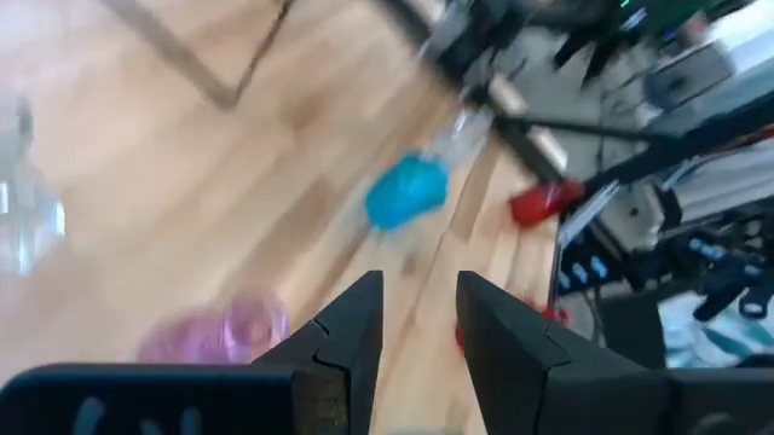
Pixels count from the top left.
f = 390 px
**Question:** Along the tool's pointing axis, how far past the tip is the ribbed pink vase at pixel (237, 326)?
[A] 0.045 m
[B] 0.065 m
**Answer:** B

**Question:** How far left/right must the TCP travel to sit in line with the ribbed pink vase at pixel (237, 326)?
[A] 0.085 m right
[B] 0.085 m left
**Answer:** B

